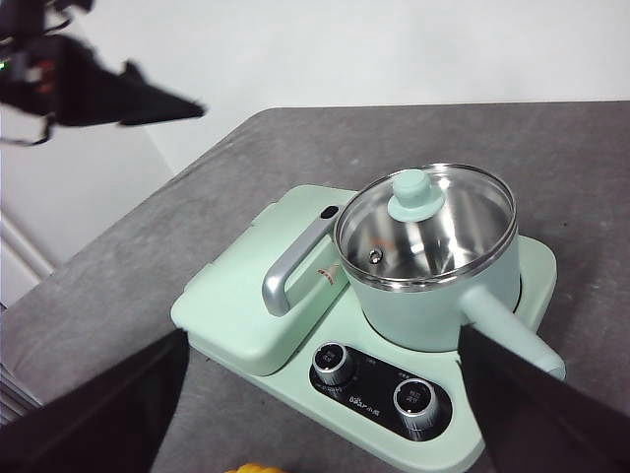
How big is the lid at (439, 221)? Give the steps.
Real size ≈ 15.1 cm
Opposite edges: (341, 254), (513, 197)
Size in pixels = sqrt((513 - 341)^2 + (254 - 197)^2) = 181 px
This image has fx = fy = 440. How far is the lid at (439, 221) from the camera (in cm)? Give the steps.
Distance from the camera = focal length * real size / size in pixels = 440 * 15.1 / 181 = 36.7 cm
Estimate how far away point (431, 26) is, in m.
0.76
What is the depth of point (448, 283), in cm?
33.4
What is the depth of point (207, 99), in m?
1.24
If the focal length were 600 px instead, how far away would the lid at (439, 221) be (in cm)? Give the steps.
Distance from the camera = focal length * real size / size in pixels = 600 * 15.1 / 181 = 50.1 cm
